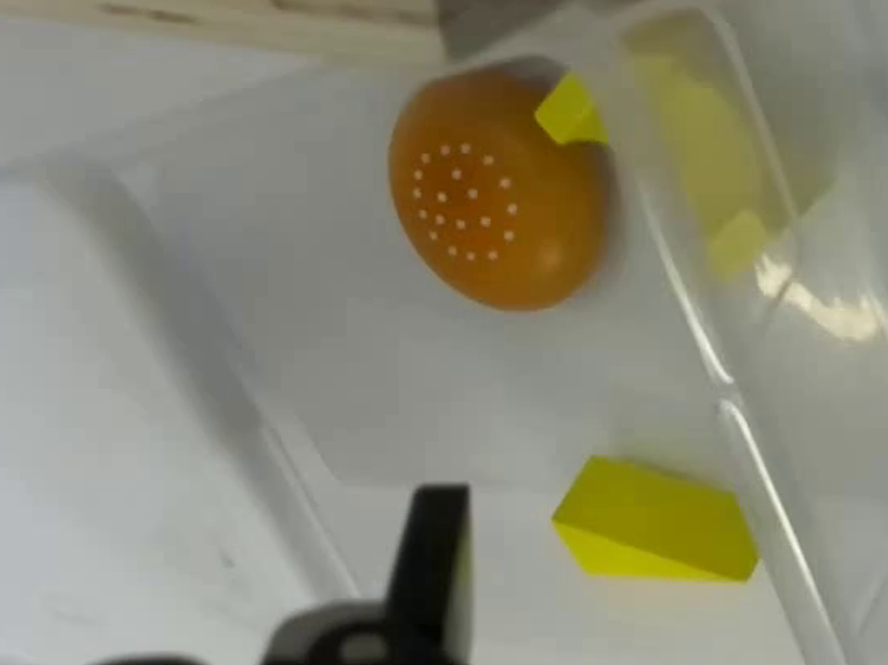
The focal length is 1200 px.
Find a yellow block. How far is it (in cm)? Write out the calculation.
Location: (646, 525)
Edge pixels: (653, 578), (658, 472)
Size in pixels = sqrt((658 - 653)**2 + (578 - 472)**2) = 106 px
True size ~ 3.4 cm
Depth = focal length * true size / size in pixels = 1200 * 3.4 / 106 = 38.5 cm
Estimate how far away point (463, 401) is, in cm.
42.1
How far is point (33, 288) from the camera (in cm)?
28.6
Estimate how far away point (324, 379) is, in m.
0.461
